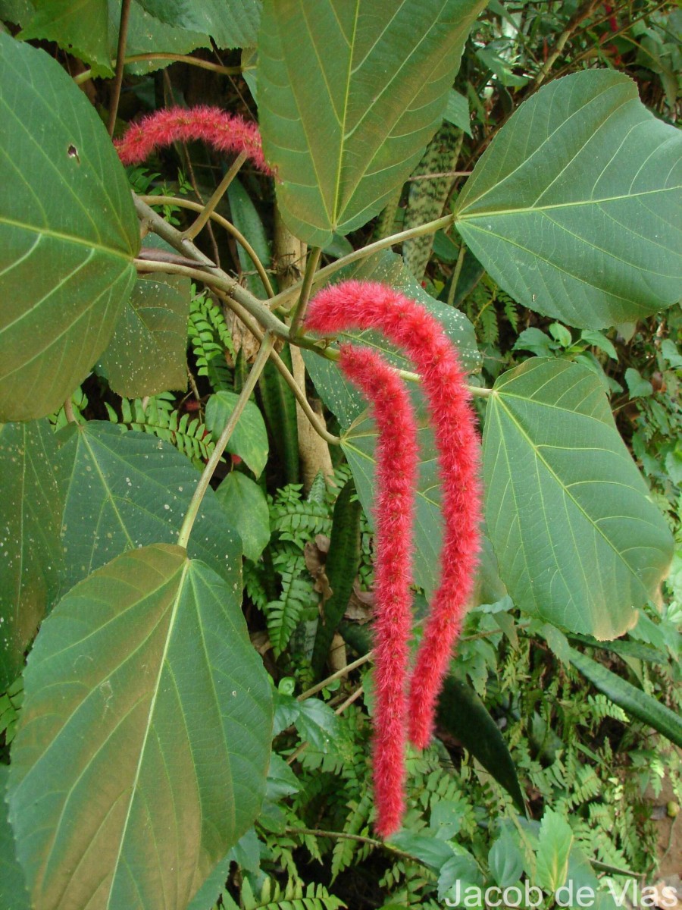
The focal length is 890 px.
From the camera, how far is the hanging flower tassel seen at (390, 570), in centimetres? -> 52.8 cm
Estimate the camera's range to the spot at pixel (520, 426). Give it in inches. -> 24.6 in
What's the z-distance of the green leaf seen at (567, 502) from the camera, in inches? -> 24.1 in
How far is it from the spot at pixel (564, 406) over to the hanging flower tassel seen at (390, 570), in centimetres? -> 19.1 cm
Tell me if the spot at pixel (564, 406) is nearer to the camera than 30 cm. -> No
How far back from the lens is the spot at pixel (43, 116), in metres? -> 0.430 m
